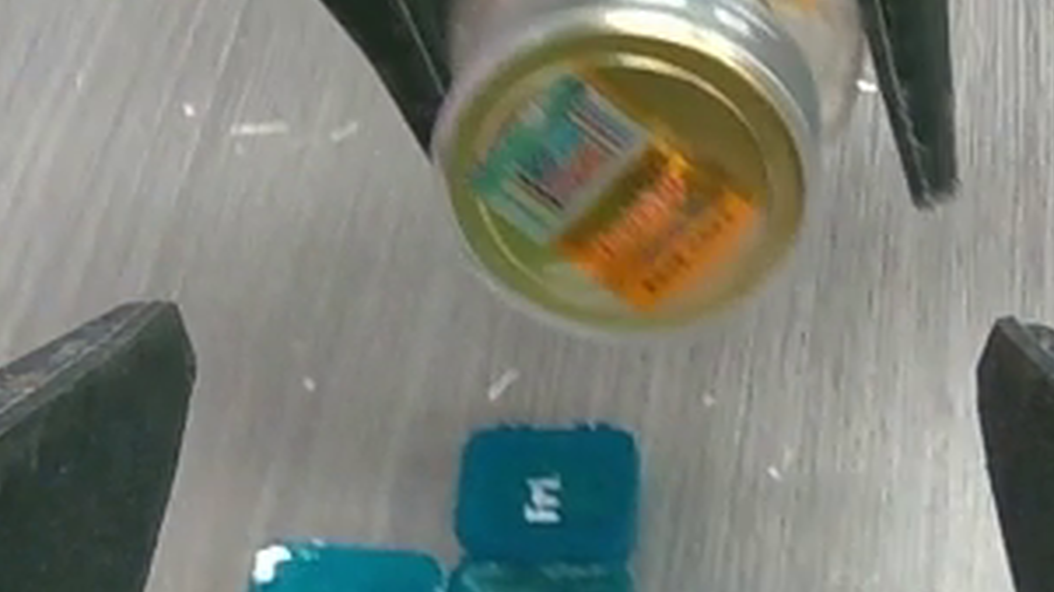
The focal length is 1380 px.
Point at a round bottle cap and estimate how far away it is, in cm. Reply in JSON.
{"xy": [625, 145], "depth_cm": 13.7}
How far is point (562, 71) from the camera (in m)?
0.13
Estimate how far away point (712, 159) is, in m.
0.14
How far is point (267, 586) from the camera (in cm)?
28.8
